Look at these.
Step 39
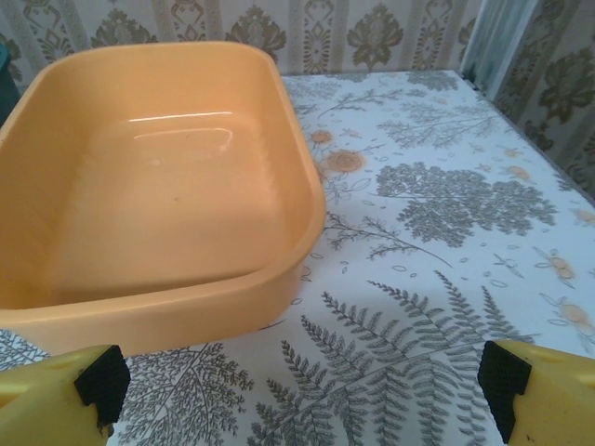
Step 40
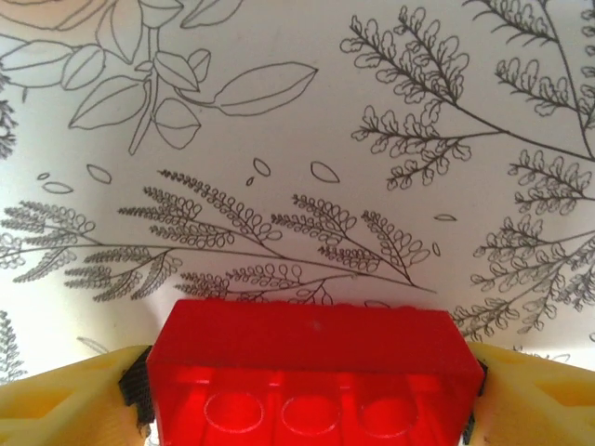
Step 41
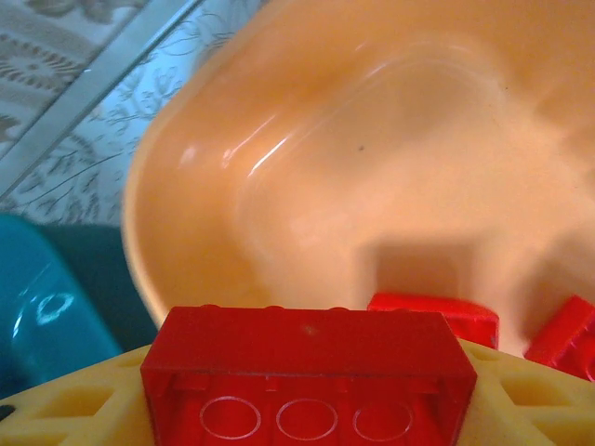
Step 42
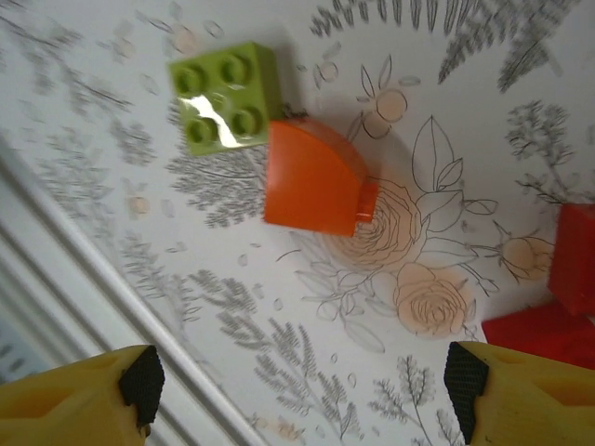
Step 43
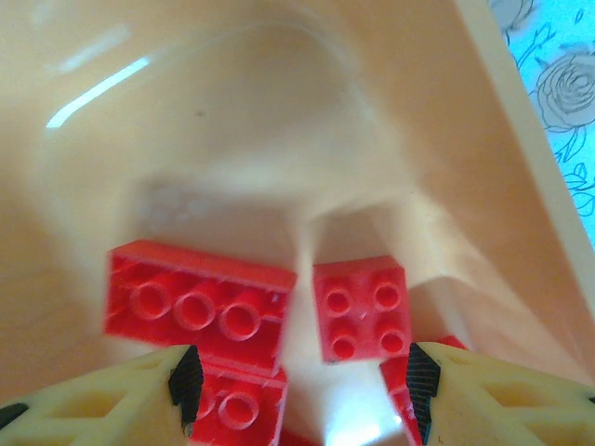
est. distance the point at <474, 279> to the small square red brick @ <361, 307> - 0.046 m
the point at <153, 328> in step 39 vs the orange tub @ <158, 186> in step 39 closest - the point at <153, 328> in step 39
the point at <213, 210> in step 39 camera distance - 0.249 m
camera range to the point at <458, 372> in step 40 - 0.072 m
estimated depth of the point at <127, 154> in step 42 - 0.156 m
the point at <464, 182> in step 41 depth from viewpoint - 0.150 m
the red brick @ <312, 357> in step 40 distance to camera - 0.073 m
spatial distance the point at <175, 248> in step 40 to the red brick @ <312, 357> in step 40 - 0.039 m
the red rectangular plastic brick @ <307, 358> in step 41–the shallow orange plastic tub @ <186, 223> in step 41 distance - 0.100 m
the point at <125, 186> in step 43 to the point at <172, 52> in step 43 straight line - 0.053 m
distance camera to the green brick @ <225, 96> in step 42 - 0.117 m
